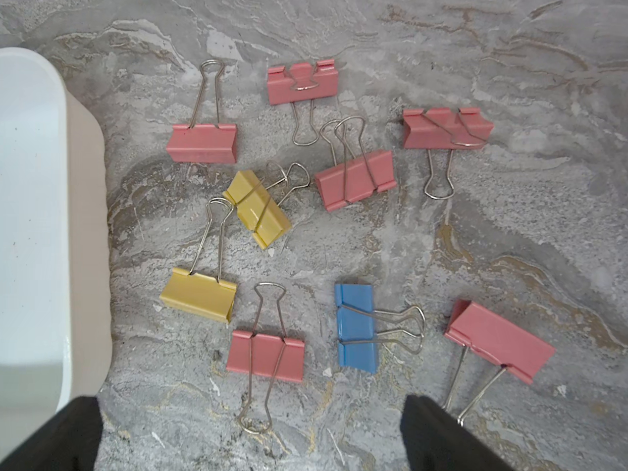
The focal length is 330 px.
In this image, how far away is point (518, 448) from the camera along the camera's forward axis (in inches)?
9.50

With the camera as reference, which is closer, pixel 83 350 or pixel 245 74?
pixel 83 350

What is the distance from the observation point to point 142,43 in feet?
0.84

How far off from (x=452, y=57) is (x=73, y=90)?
1.006ft

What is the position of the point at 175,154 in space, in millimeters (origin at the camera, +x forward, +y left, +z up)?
(236, 107, 58)

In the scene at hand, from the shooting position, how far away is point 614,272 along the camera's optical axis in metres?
0.26

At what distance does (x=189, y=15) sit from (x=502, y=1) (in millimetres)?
242

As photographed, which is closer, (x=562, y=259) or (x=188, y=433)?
(x=188, y=433)

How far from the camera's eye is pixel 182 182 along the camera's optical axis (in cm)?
24.7

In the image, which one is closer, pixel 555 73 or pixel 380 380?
pixel 380 380

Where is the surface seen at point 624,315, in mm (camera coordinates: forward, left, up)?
(252, -190, -46)

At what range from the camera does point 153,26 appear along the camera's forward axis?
25.8 centimetres

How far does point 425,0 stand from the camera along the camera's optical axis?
26.8 centimetres

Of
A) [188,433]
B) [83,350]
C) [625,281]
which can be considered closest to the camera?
[83,350]

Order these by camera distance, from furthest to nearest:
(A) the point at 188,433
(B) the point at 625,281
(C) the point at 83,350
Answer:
(B) the point at 625,281
(A) the point at 188,433
(C) the point at 83,350

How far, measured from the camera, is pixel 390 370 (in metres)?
0.24

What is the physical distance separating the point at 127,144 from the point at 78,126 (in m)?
0.05

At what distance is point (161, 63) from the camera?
0.26 m

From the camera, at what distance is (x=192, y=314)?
0.781 ft

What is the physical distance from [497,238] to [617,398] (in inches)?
4.34

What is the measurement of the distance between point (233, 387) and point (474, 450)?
0.19 metres

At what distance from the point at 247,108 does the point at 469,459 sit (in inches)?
9.48

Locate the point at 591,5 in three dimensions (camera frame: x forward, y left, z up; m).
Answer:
(0.272, -0.192, 0.153)
